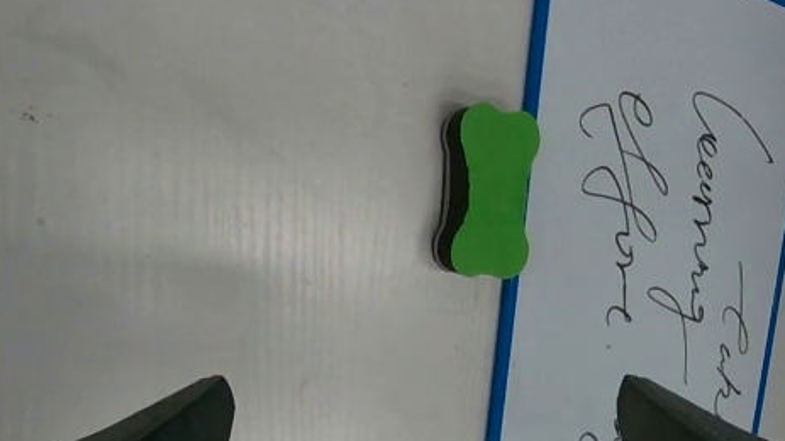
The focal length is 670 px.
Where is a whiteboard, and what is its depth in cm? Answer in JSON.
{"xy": [672, 68], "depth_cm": 33.5}
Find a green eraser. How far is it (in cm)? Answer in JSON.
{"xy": [490, 145], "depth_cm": 27.4}
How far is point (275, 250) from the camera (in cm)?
25.6
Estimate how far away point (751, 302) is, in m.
0.397
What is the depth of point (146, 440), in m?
0.106
